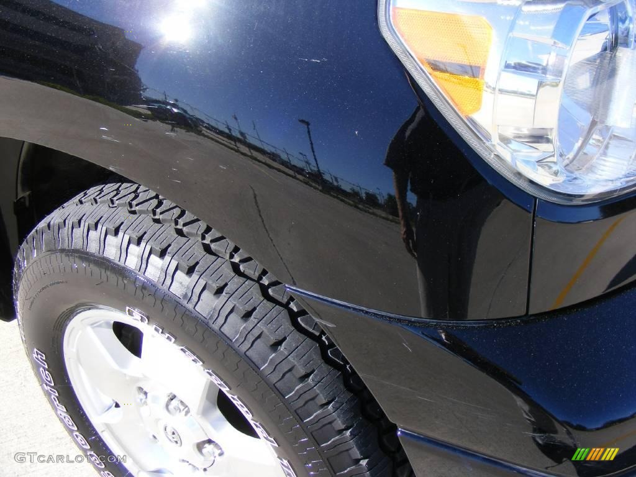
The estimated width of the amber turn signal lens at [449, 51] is 10 centimetres.
